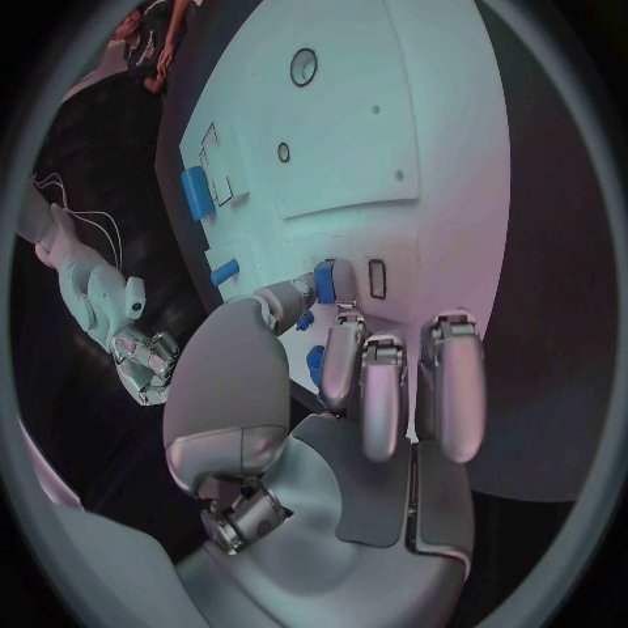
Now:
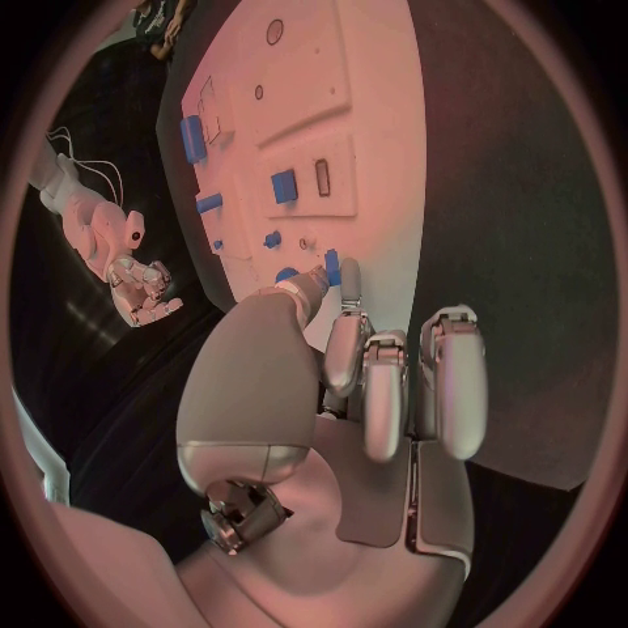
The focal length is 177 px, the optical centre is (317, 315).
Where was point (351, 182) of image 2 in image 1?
[413, 291]
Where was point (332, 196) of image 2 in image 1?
[388, 301]
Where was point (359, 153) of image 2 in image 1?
[424, 258]
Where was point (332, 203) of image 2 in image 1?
[388, 307]
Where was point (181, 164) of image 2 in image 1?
[185, 213]
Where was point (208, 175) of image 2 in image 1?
[219, 234]
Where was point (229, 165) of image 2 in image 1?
[245, 230]
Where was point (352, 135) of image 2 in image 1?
[418, 234]
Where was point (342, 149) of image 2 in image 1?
[405, 252]
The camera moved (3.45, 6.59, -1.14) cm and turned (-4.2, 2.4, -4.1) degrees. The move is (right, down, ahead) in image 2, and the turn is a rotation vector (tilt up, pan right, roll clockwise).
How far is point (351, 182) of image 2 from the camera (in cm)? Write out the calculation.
In image 1: (413, 291)
Lens distortion: too large to triangulate
Depth by eye ≈ 12.1 cm
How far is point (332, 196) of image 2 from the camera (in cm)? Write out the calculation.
In image 1: (388, 301)
Lens distortion: too large to triangulate
Depth by eye ≈ 13.4 cm
